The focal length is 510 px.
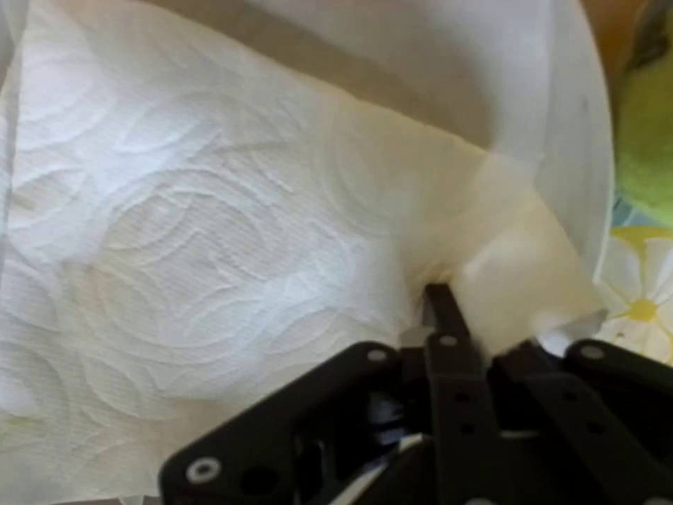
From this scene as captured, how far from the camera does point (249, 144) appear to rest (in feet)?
0.489

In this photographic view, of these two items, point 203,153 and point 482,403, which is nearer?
point 482,403

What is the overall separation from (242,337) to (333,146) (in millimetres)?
67

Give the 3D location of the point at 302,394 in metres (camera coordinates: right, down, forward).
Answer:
(-0.007, 0.029, 0.106)

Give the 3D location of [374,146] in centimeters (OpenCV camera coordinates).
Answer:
(1.2, -3.2, 15.4)

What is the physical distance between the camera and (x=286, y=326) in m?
0.167

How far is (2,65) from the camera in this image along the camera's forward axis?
0.439ft

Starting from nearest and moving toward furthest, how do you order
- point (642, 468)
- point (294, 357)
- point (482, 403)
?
point (642, 468) < point (482, 403) < point (294, 357)

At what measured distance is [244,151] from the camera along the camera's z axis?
14.9 centimetres

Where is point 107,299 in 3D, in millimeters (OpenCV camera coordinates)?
(-69, 14, 159)

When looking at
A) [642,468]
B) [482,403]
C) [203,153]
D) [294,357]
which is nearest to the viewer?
[642,468]

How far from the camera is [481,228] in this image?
15.6cm

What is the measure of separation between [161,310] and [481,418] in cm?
10.7

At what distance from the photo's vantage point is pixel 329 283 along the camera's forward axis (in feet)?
0.537

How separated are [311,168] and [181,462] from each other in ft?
0.296

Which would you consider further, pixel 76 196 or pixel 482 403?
pixel 76 196

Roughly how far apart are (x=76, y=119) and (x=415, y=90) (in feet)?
0.311

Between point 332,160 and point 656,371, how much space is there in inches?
3.88

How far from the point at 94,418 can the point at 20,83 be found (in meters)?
0.100

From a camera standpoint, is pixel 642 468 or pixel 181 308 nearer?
pixel 642 468

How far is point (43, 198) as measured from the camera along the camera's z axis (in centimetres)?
14.8

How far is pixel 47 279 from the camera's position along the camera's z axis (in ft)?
0.509

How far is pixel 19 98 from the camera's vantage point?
5.41 inches
